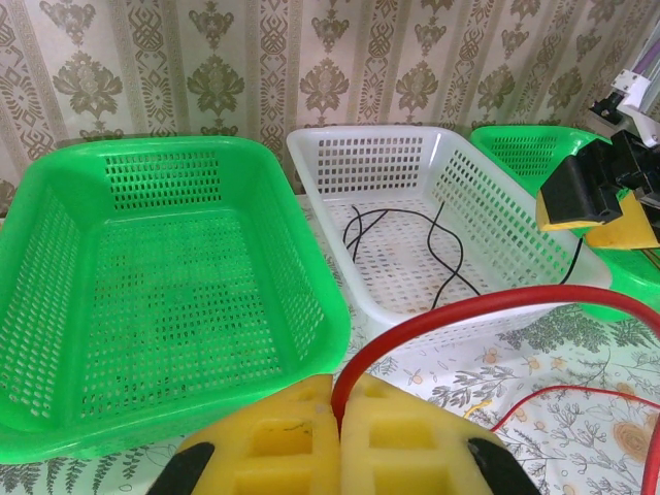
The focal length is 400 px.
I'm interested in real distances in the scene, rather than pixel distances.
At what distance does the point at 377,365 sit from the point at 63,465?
0.894ft

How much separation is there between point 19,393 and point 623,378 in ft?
1.815

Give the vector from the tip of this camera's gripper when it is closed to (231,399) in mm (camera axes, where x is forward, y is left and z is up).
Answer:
(160, 66, -62)

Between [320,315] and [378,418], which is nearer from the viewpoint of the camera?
[378,418]

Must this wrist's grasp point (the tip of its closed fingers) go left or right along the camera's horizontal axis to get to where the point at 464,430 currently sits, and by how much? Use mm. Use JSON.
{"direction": "right", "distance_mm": 20}

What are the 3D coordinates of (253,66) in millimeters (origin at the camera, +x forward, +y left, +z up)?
(496, 100, 225)

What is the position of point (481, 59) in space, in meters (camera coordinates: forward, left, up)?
(0.585, -0.216, 0.277)

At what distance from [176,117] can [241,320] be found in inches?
10.90

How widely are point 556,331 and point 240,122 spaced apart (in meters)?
0.472

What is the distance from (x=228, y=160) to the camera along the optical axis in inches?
20.63

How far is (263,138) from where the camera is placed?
0.561 meters

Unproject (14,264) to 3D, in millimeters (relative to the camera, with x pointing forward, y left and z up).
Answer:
(327, 262, -13)

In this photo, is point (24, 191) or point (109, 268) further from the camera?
point (109, 268)

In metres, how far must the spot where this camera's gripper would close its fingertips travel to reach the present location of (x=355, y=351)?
0.324

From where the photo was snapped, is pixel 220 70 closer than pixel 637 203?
No

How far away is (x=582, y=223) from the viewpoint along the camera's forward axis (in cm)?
32.0

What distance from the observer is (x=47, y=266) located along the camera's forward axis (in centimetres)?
37.7

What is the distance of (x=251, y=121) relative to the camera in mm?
540

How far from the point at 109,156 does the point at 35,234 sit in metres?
0.145

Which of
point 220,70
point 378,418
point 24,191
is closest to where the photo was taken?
point 378,418

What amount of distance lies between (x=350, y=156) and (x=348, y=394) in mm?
531

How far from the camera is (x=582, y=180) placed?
31.6 centimetres

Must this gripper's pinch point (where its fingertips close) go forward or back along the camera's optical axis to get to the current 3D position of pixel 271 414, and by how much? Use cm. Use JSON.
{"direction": "back", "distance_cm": 2.0}

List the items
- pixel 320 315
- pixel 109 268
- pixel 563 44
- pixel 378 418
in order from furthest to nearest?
pixel 563 44, pixel 109 268, pixel 320 315, pixel 378 418

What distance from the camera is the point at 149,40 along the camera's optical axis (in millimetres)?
444

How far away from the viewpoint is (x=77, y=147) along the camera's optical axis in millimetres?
461

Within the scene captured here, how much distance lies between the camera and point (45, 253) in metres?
0.380
